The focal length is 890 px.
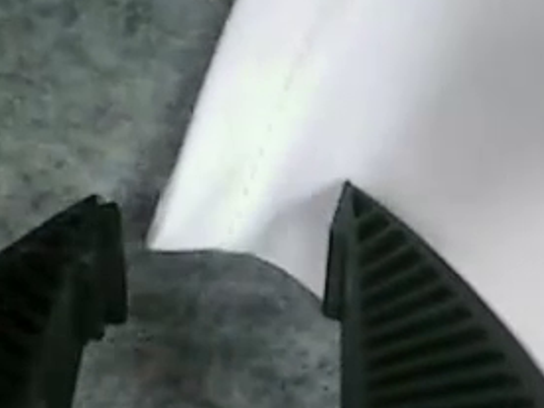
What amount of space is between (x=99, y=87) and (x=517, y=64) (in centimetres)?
5.4

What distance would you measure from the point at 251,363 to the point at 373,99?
0.050 m

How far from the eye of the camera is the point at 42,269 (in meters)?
0.113

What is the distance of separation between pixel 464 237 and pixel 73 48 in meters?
0.061

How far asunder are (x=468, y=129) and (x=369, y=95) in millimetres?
14

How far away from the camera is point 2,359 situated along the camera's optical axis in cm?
9.9

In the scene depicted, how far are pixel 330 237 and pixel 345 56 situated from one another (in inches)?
0.98

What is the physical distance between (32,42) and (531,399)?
0.072 metres

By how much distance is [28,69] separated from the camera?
0.115 meters

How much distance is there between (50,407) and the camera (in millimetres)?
103

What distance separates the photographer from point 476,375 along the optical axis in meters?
0.097

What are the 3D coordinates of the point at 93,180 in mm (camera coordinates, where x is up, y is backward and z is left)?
(3, -126, 25)

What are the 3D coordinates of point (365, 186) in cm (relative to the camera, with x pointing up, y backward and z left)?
(0.3, -12.8, -1.3)

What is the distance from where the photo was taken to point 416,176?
0.127 m

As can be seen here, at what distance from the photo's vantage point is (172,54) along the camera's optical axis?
115 millimetres

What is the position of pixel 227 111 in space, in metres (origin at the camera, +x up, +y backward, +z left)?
(0.012, -0.119, 0.006)

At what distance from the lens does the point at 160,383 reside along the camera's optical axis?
0.148m

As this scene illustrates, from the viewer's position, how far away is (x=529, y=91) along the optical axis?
0.393 feet
